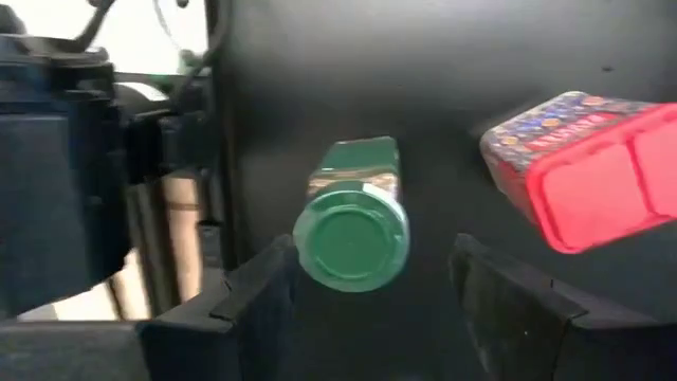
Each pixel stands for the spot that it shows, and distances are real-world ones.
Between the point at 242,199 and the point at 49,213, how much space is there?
160mm

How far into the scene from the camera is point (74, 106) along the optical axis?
108mm

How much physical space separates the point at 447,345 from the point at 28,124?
1.011 feet

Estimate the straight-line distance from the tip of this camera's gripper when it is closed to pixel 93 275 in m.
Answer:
0.10

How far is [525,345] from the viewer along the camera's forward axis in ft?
0.23

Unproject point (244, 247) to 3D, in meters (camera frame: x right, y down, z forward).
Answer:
(-0.080, 0.044, 0.283)

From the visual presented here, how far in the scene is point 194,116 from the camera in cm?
20.7

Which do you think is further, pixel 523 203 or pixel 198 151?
pixel 198 151

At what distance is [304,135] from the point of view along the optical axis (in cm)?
24.1

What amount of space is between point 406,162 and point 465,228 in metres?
0.07

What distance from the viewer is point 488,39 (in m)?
0.20

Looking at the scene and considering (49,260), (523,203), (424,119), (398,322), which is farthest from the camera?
(398,322)

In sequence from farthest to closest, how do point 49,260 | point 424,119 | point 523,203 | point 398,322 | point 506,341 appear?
point 398,322 → point 424,119 → point 523,203 → point 49,260 → point 506,341

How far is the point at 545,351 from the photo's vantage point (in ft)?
0.21

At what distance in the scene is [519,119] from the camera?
0.21m

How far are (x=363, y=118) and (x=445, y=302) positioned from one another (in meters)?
0.16

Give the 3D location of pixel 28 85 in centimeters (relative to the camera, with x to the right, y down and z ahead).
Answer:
(-9.8, -3.4, 10.6)

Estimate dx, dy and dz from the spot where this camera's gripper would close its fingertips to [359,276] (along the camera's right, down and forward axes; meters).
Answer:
(-0.004, 0.012, 0.017)

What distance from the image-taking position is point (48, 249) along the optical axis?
10.9 centimetres

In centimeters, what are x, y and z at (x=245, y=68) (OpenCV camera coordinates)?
(-6.4, -8.4, 22.8)

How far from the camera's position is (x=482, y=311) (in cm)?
8.5

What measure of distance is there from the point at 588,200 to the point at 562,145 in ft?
0.09

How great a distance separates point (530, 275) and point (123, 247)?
0.15m

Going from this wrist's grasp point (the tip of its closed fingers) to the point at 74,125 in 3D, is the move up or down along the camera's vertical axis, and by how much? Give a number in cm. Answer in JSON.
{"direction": "up", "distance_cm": 4.1}

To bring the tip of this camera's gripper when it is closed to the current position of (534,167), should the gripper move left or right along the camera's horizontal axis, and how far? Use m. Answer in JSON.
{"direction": "right", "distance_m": 0.075}

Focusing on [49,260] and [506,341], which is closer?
[506,341]

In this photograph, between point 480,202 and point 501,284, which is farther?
point 480,202
